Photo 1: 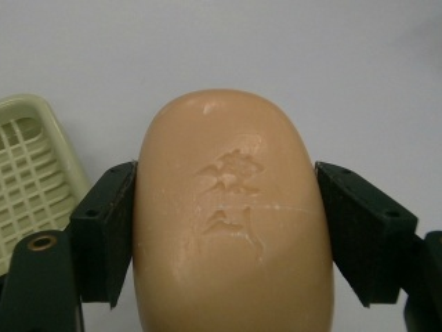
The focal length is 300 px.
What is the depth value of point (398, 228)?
Point (398, 228) sits about 2.7 in away.
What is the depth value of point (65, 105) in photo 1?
Around 8.7 in.
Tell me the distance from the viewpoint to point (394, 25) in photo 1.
Its depth is about 12.7 in.
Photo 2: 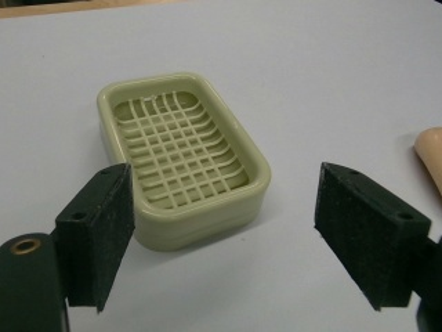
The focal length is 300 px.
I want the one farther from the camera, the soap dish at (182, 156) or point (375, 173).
I'd go with point (375, 173).
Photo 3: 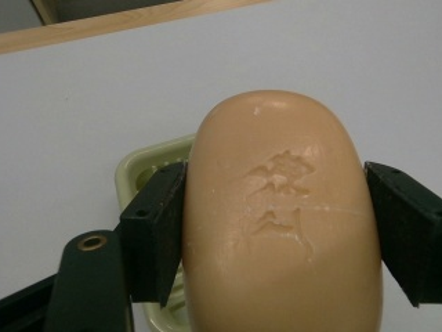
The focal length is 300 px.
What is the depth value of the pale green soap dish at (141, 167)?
It's roughly 8.2 in from the lens.
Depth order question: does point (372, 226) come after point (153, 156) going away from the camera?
Nope
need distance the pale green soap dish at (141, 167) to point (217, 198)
That's roughly 5.4 in.
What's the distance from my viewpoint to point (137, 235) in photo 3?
Estimated at 2.8 in.
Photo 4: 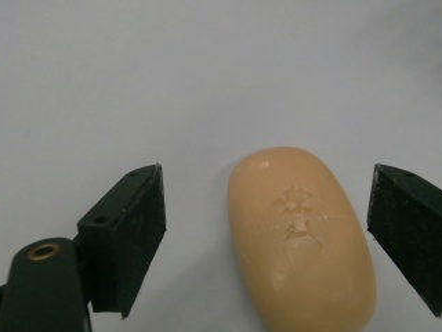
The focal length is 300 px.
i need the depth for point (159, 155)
7.2 in from the camera.
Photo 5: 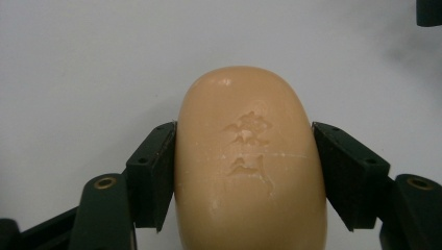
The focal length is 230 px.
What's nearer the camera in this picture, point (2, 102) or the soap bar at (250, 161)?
The soap bar at (250, 161) is closer to the camera.
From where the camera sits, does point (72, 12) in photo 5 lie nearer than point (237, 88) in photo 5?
Nope
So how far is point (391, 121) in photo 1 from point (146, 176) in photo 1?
Just about 9.0 in.
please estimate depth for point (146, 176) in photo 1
3.4 in, roughly.
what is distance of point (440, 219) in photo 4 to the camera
About 2.7 in from the camera.
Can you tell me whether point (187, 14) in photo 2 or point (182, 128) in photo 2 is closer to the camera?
Looks like point (182, 128) in photo 2.
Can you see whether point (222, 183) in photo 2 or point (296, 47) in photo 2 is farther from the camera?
Point (296, 47) in photo 2, I'd say.
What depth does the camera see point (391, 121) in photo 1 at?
It's roughly 9.7 in from the lens.
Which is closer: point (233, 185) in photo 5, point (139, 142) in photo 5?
Closer: point (233, 185) in photo 5
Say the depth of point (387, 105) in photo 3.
Looks like 10.6 in.
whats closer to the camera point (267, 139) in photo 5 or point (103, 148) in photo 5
Point (267, 139) in photo 5, I think.
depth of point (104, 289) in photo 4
The depth is 2.7 in.
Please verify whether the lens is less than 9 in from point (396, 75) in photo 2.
Nope
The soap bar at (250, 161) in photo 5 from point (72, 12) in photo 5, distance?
approx 9.7 in
